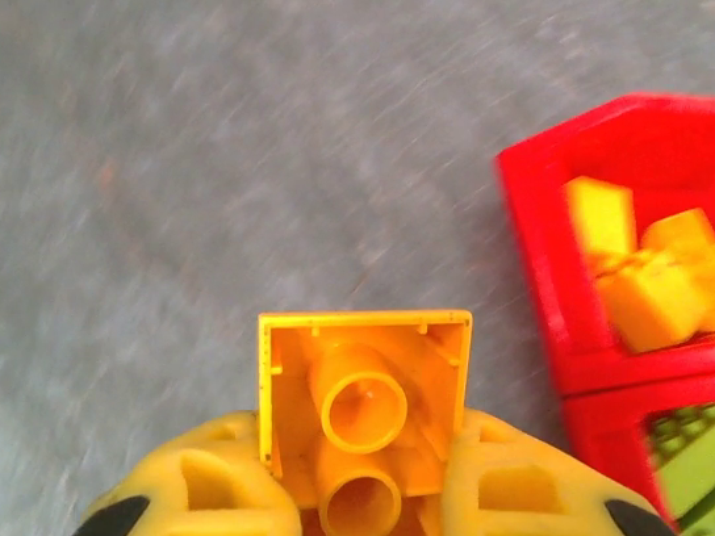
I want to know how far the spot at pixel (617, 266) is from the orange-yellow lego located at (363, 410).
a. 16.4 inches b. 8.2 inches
b. 8.2 inches

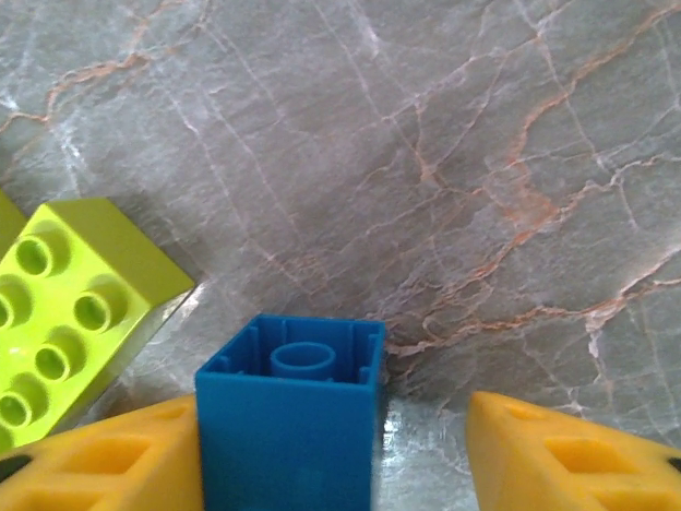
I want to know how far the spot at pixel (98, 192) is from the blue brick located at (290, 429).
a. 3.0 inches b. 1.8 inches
a. 3.0 inches

